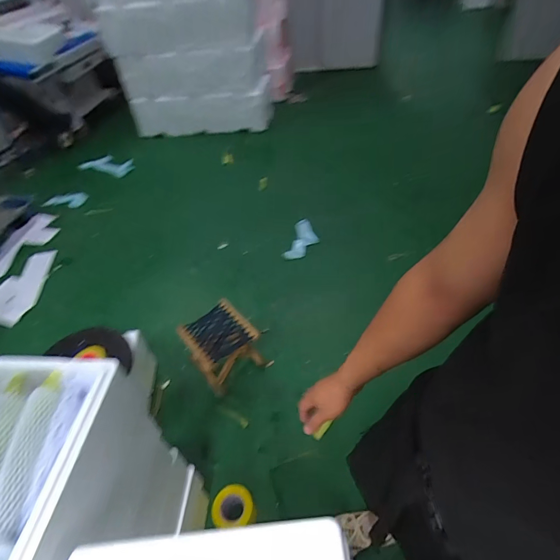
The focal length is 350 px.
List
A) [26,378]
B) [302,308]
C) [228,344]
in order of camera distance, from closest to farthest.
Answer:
[26,378] < [228,344] < [302,308]

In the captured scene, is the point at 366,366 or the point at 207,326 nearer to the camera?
the point at 366,366

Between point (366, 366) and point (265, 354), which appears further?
point (265, 354)

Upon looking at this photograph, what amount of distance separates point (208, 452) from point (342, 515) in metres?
0.529

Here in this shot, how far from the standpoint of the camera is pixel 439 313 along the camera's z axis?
43.9 centimetres

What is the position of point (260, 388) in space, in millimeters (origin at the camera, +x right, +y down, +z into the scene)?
(-88, 480, 1565)

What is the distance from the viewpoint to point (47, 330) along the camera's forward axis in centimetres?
203.1

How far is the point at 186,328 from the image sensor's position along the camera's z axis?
153.4 cm

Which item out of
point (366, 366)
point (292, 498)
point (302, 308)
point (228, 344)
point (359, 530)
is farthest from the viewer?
point (302, 308)

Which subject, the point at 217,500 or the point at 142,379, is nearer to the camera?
the point at 217,500

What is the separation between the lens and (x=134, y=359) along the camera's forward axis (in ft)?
4.856

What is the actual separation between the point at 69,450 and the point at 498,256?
0.660 metres

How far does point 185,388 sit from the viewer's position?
162.4 cm

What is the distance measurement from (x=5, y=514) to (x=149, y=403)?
1.058 meters

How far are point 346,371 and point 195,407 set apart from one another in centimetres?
107.0

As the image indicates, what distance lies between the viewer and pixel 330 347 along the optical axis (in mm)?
1735

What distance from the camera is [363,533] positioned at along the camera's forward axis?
3.391ft

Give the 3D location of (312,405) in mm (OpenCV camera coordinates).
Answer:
(59, 224, 635)

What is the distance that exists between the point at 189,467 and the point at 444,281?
0.961m

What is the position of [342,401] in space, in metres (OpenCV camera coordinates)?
(0.104, 0.201, 0.588)

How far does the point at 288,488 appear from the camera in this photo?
1.251 metres

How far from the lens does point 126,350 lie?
4.811 ft

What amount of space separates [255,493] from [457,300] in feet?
4.016
